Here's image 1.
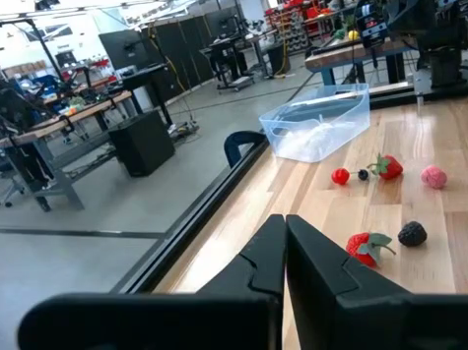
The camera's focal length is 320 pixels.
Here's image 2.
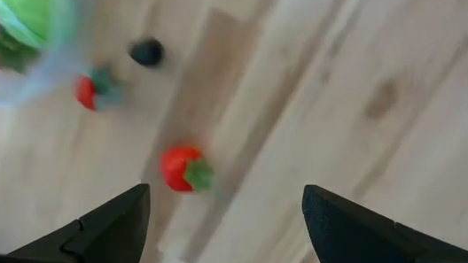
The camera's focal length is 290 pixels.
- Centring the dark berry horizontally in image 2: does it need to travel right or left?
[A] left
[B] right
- [B]
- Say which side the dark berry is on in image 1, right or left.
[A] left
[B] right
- [B]
